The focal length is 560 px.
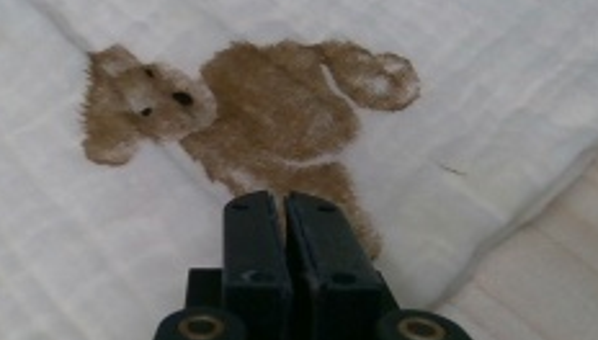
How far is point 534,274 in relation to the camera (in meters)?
0.122

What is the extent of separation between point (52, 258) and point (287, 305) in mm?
64

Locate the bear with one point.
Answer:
[243,112]

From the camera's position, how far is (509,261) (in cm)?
12.3

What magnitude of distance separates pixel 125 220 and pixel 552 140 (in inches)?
3.90

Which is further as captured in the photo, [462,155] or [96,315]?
[462,155]

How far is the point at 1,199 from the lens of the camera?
0.118 meters

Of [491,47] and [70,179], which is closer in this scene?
[70,179]

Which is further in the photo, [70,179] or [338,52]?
[338,52]

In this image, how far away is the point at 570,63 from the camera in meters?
0.149

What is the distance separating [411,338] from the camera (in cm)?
6.8

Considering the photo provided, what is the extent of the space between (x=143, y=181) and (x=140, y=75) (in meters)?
0.029

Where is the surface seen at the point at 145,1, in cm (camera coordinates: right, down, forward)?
(-4.1, -4.5, 14.8)

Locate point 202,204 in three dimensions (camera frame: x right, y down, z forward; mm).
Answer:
(-22, 8, 122)

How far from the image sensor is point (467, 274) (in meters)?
0.121

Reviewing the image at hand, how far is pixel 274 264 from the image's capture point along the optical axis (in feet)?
0.255

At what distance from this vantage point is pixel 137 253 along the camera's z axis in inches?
4.54

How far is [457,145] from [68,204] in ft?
0.293
